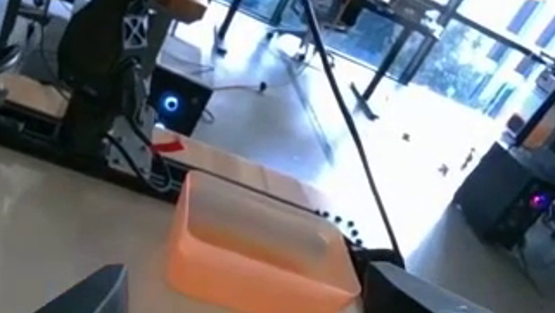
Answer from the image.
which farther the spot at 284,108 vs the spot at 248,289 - the spot at 284,108
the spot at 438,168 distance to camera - 396 cm
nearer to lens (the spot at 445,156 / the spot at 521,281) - the spot at 521,281
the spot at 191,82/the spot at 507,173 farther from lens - the spot at 507,173
